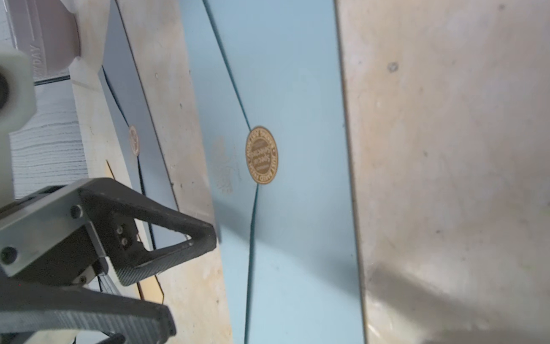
depth reading for the point at x=465, y=341 (m): 0.070
sensor-to-point at x=458, y=299 distance (m): 0.070
the point at x=277, y=38 depth value (m): 0.117
the point at x=277, y=85 distance from lens (m): 0.120
measured depth of the point at x=332, y=10 (m): 0.095
